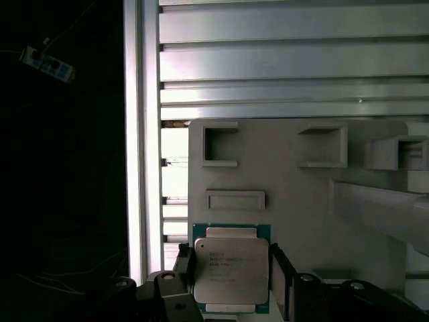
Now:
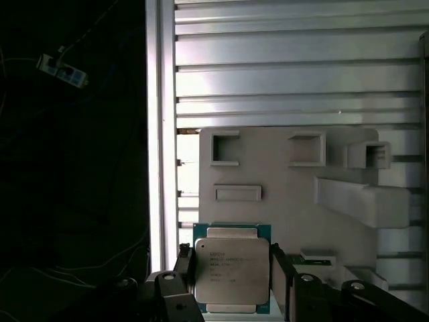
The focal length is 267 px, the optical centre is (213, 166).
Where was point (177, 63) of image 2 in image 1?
[161, 40]
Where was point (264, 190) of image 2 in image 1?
[268, 197]
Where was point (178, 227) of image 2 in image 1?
[163, 240]
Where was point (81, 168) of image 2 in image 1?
[68, 168]
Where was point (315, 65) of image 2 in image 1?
[330, 43]
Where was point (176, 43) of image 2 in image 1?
[160, 16]
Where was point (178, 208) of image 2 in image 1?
[163, 219]
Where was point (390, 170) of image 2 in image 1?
[422, 172]
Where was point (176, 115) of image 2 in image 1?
[160, 104]
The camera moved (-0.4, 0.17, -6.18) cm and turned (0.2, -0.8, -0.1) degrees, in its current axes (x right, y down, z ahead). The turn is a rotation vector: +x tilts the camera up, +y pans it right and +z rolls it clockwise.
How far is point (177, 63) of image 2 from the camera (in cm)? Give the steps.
Same point in image 1: (161, 40)
Lens distortion: small
With the camera's turn undone = (161, 40) rotated by (-0.2, 0.8, 0.1) degrees = (165, 41)
Disparity in y = 41 − 63 = -22 px
Pixels from centre = 41 − 166 = -125 px
Depth = (focal length × move down − pixels from centre × move ahead) / disparity = (267 × 0.17 − (-125) × (-6.18)) / (-22) = (45.39 − 772.5) / (-22) = -727.11 / (-22) = 33.1 cm
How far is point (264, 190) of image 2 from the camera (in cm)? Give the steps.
Same point in image 1: (268, 197)
Lens distortion: small
With the camera's turn undone = (268, 197) rotated by (-0.2, 0.8, 0.1) degrees = (272, 198)
Disparity in x = 272 − 264 = 8 px, too small to triangulate
Depth ≈ 32.5 cm
